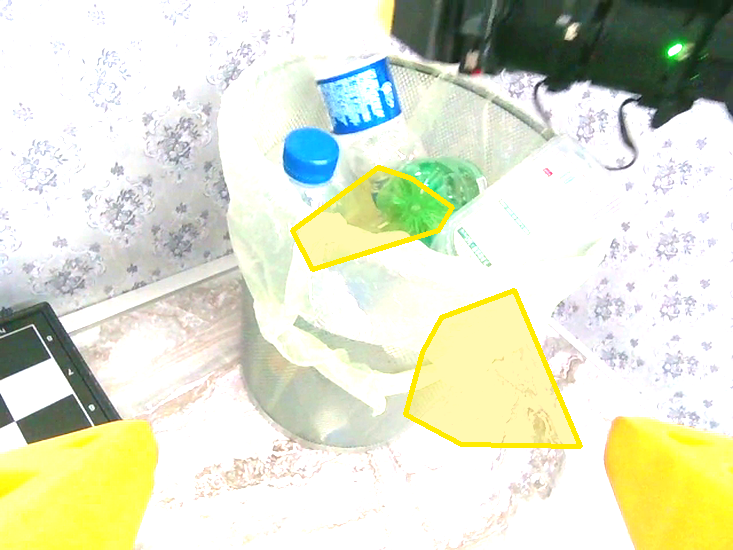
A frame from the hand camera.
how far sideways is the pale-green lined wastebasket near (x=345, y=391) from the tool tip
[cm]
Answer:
2.2cm left
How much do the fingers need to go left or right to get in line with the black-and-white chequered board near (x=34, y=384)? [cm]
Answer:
27.5cm left
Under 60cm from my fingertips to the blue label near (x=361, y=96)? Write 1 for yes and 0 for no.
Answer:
1
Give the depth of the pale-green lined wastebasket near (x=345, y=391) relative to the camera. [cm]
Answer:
30.9cm
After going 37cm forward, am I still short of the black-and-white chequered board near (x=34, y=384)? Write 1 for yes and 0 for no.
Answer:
0
